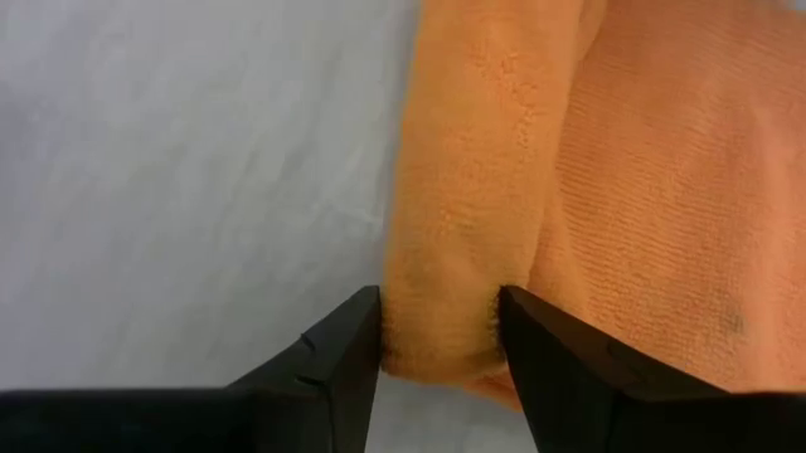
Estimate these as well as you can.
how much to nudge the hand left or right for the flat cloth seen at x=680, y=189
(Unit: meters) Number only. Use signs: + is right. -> +0.077
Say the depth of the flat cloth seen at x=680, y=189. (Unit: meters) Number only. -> 0.128
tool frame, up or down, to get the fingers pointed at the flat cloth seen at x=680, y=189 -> up
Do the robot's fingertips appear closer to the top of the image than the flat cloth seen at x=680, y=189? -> no
